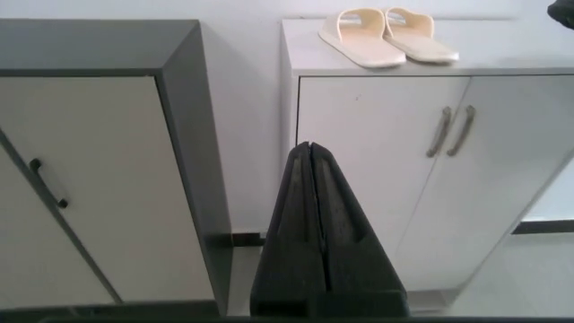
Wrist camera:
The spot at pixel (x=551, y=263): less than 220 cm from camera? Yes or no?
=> yes
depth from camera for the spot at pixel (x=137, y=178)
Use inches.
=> Around 18.4 in.
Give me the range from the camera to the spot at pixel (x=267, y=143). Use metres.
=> 0.803 m, roughly.
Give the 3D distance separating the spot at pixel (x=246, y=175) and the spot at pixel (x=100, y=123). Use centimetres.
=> 50.1 cm
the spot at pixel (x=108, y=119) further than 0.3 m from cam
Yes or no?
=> yes
